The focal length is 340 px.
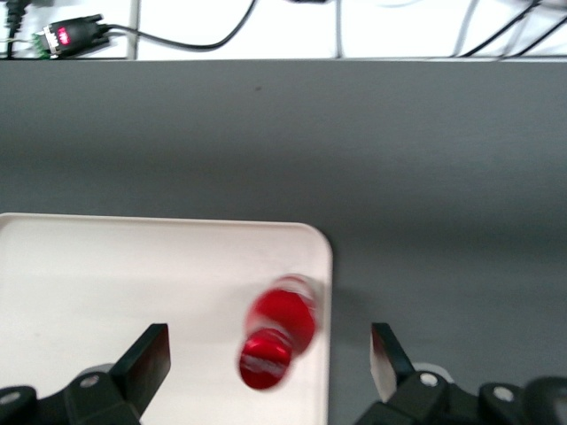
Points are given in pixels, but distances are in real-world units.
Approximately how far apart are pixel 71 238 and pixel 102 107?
146 millimetres

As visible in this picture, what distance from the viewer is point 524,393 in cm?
8.8

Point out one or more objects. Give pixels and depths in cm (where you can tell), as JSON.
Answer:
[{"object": "flat cream-white tray", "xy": [106, 282], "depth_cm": 35.2}, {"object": "small red coke bottle", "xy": [276, 332]}]

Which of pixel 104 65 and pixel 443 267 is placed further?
pixel 104 65

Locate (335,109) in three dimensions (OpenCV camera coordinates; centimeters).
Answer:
(5.1, -11.0, 36.1)

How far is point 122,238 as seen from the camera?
14.01 inches

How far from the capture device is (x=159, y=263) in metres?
0.352

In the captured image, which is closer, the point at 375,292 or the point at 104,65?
the point at 375,292

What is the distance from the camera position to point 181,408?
0.337 m

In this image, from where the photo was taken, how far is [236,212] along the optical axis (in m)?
0.354

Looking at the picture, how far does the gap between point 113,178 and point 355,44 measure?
300mm

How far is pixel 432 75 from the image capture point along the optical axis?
360mm

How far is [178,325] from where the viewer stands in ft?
1.130

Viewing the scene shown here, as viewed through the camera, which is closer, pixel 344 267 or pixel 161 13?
pixel 344 267

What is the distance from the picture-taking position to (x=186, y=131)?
365mm

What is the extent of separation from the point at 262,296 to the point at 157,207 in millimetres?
158

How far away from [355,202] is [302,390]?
19.5cm

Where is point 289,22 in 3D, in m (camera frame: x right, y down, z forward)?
(0.002, -0.211, 0.376)
